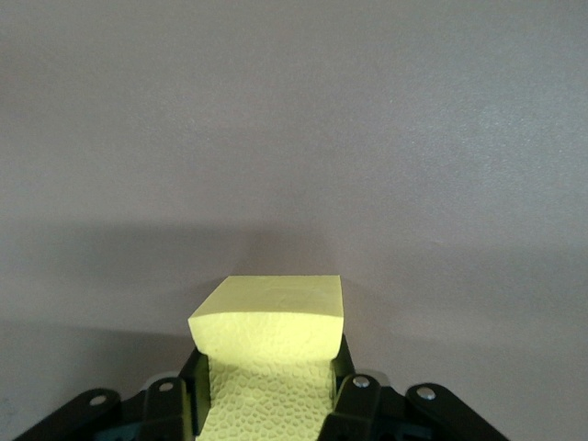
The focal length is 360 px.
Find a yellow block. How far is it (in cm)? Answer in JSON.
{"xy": [268, 331], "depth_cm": 12.3}
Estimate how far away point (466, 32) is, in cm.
17.5
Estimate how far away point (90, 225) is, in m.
0.20
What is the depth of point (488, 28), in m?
0.17
